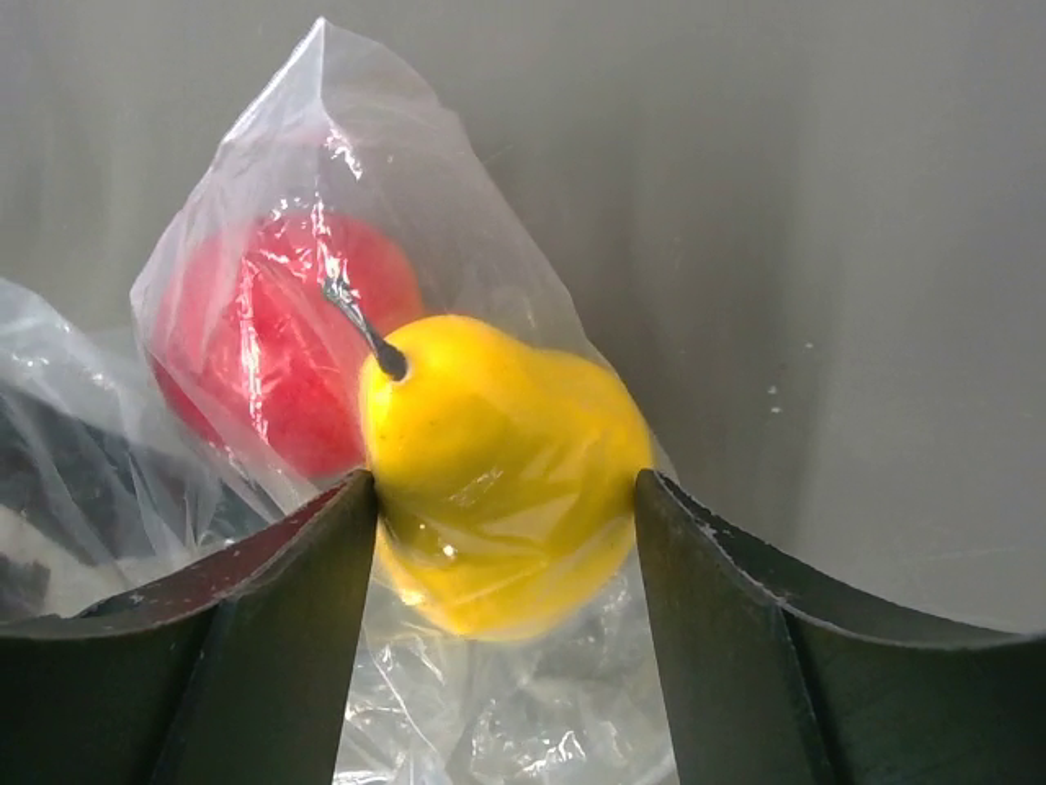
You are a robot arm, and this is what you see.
- To have a horizontal scan of the image reach the yellow pear only after the red fruit at 278,352, should it begin at the left or right edge?
= left
- Would pushing the red fruit at 278,352 toward the yellow pear send it rightward in this image?
= yes
